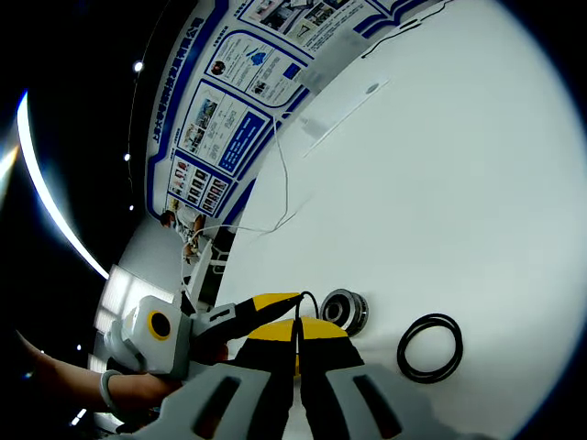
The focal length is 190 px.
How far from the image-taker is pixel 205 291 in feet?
6.670

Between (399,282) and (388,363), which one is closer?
(388,363)

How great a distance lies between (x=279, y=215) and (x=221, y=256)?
6.646 feet

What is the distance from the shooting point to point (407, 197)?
163 millimetres

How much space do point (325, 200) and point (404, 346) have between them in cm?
23.3

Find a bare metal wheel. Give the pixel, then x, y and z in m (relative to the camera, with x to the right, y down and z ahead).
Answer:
(346, 311), at (0.039, 0.068, 0.142)

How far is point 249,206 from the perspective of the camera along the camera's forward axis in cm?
78.9

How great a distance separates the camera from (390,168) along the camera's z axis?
200mm

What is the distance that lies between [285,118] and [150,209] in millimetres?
3653

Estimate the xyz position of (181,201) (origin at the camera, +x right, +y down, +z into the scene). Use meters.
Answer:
(-2.247, -0.492, 3.259)

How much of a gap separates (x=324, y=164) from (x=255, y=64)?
1.991m

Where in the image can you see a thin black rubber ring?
[309,295]

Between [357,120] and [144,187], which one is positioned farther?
[144,187]

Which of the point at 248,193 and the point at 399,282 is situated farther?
the point at 248,193

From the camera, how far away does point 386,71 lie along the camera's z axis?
0.319 meters

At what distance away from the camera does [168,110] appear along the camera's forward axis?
1.840 metres

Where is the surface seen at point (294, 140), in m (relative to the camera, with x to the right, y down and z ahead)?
(-0.008, -0.321, 0.676)

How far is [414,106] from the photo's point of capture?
19.9 cm

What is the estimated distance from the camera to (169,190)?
303.4 cm
